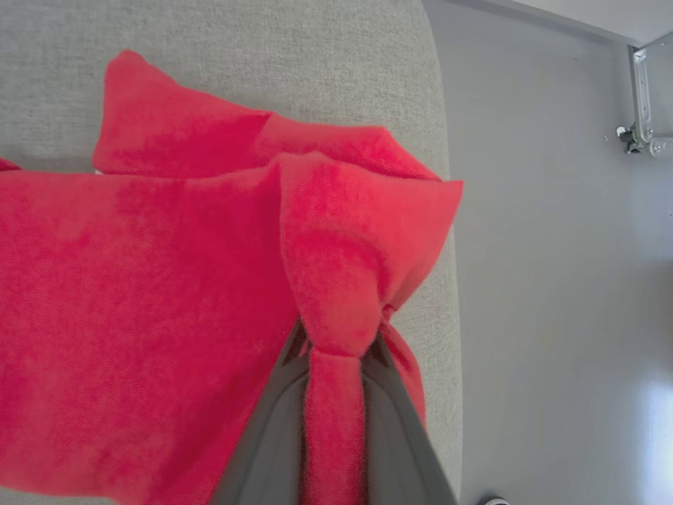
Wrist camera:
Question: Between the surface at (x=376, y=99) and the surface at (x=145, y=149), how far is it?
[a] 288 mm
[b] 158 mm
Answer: [b] 158 mm

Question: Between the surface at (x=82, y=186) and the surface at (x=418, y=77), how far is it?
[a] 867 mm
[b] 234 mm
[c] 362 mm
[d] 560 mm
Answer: [b] 234 mm

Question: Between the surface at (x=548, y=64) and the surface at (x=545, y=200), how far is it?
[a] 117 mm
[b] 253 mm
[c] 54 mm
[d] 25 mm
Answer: [b] 253 mm

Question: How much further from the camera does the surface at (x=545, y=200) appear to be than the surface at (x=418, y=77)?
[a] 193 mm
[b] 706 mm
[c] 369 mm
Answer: [c] 369 mm

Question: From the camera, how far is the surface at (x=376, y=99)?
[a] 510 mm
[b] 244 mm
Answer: [b] 244 mm

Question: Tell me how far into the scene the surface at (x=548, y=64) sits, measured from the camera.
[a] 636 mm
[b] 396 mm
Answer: [a] 636 mm

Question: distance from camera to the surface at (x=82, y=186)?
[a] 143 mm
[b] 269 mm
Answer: [a] 143 mm

